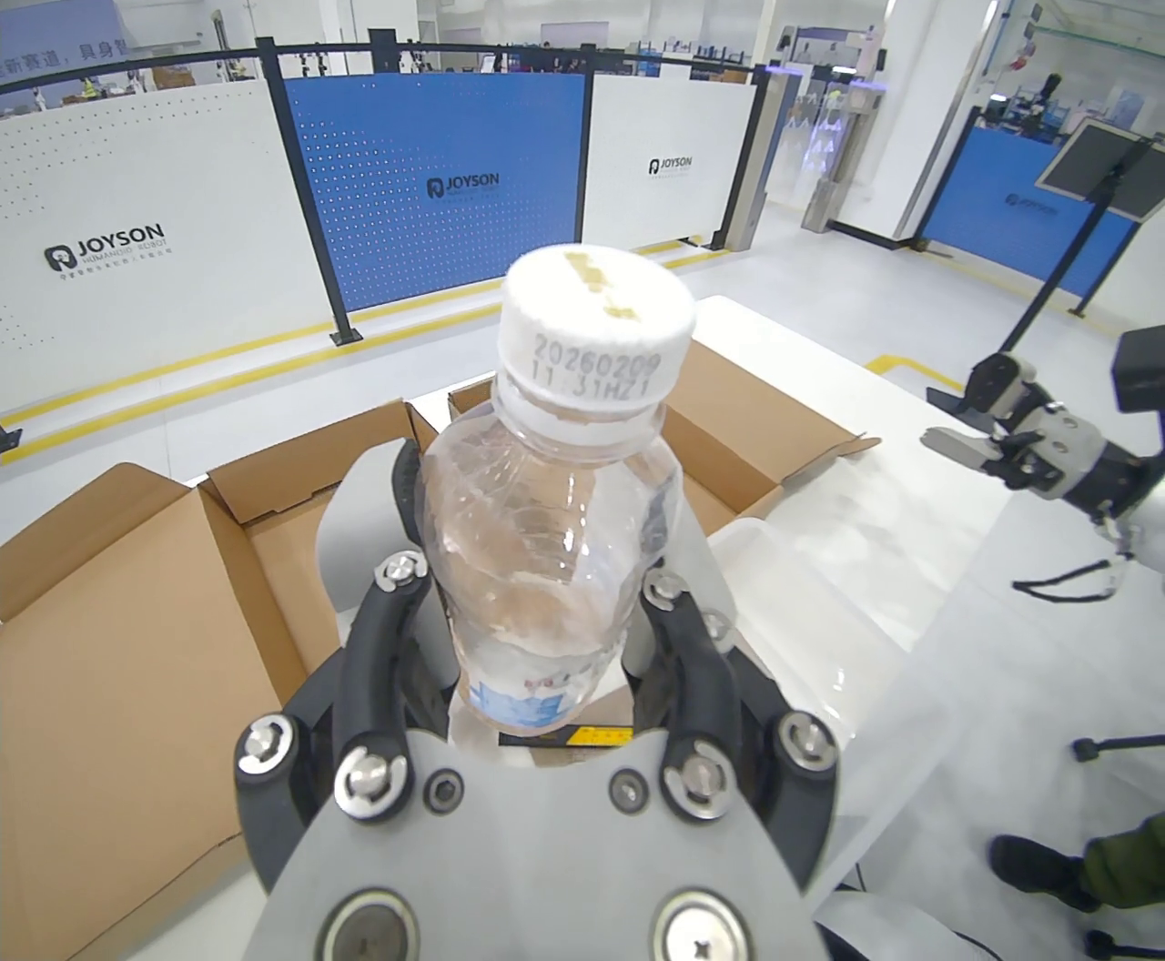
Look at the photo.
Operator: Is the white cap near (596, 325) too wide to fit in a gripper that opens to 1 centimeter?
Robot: yes
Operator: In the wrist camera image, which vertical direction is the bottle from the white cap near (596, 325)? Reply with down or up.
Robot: down
